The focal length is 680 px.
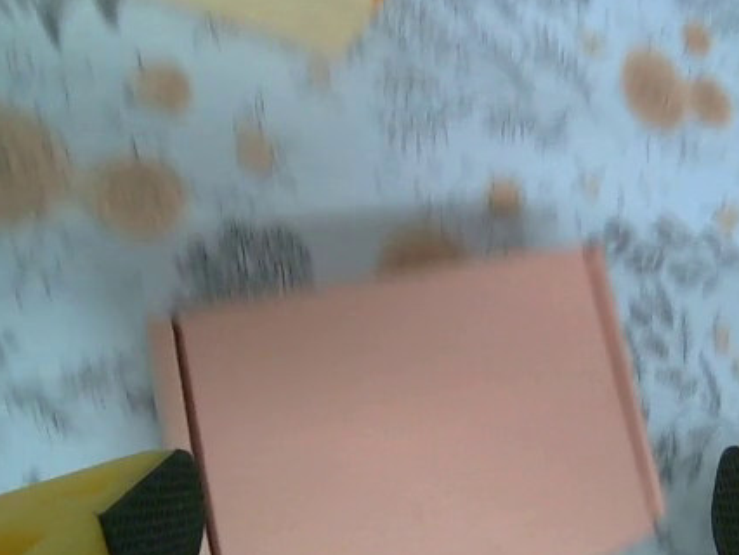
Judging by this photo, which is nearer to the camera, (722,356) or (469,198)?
(469,198)

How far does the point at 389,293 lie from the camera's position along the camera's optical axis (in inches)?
8.14

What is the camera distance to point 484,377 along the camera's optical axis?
8.41 inches

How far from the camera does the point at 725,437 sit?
304 mm

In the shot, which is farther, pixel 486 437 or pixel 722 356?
pixel 722 356

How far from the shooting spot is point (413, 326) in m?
0.21

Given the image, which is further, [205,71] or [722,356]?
[722,356]

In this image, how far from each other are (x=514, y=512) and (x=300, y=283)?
103mm

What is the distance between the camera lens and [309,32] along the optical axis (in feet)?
0.81

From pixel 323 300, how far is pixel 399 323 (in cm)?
2.5

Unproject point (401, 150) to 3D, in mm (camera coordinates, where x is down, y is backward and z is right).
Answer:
(-51, -267, 13)

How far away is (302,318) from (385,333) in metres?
0.03

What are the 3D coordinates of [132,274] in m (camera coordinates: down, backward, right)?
(-0.001, -0.222, -0.074)

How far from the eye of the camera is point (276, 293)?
0.24 meters

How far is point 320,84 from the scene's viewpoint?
0.848ft

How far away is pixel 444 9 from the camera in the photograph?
0.946 ft

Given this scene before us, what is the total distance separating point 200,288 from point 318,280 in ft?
0.13

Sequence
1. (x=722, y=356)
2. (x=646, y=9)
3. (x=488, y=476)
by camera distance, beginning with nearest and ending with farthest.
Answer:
(x=488, y=476)
(x=722, y=356)
(x=646, y=9)

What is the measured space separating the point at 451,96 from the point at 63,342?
0.17 m

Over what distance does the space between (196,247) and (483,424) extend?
109 mm

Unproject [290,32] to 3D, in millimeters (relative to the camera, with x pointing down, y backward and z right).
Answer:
(-91, -249, -29)

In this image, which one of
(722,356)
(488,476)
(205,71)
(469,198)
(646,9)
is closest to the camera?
(488,476)

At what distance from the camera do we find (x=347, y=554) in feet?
0.62
